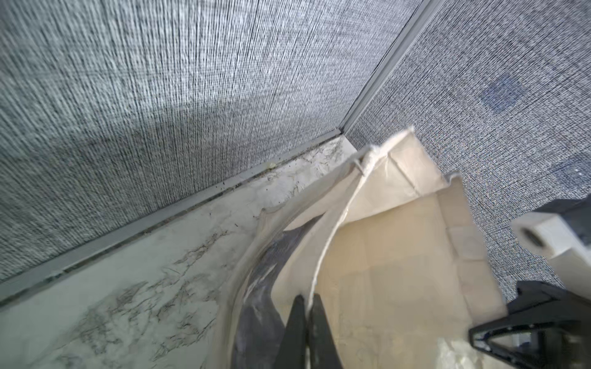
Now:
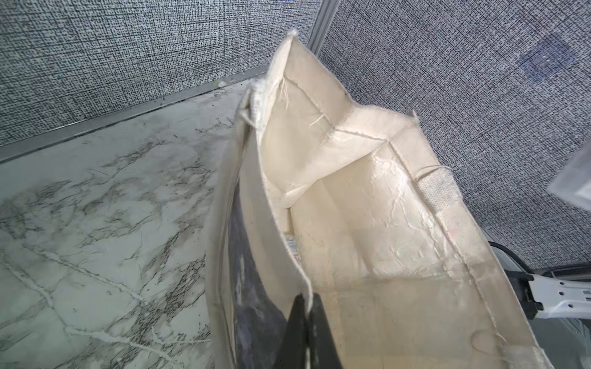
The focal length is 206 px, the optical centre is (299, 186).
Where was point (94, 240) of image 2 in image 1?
[167, 351]
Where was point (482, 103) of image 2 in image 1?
[514, 197]
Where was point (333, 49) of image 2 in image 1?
[365, 127]
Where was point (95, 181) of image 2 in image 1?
[168, 281]
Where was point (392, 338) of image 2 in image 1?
out of view
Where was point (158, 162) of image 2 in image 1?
[221, 255]
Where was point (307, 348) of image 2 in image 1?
on the gripper
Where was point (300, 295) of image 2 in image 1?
on the gripper
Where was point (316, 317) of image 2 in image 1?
on the gripper
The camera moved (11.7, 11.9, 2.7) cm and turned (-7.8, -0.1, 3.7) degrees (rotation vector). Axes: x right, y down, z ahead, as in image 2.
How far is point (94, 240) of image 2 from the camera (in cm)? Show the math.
In image 1: (167, 351)
Lens distortion: small, but non-square pixels can throw off triangulation
Depth by eye: about 29.4 cm
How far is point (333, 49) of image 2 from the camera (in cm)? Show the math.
In image 1: (365, 127)
Lens distortion: small, but non-square pixels can throw off triangulation
Depth by eye: about 71.2 cm
